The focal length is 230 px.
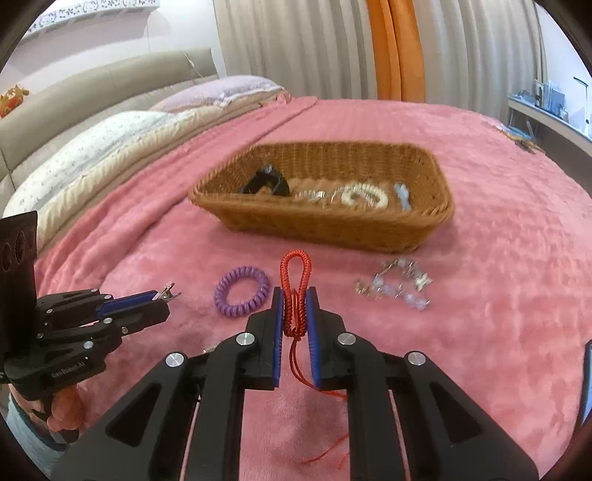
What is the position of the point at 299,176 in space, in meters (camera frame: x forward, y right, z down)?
(0.351, 0.007, -0.101)

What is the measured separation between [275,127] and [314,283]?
2.107 feet

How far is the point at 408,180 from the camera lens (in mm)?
283

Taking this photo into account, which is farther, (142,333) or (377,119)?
(377,119)

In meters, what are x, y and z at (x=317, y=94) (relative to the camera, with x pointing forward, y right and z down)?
(1.683, 0.190, -1.264)

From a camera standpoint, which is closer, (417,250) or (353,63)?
(417,250)

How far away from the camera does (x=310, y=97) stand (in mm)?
1126

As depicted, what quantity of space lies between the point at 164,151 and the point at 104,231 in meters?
0.323

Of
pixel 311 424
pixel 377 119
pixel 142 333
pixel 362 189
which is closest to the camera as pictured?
pixel 311 424

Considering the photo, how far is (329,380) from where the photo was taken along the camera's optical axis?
0.208 ft

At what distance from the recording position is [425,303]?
15.8 cm

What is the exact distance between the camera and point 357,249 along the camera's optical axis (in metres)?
0.221

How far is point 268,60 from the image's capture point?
1564mm

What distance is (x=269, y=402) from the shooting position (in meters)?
0.123

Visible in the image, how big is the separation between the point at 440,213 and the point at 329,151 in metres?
0.212

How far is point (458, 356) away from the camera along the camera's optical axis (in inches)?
4.65

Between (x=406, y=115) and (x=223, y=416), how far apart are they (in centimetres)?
94.6

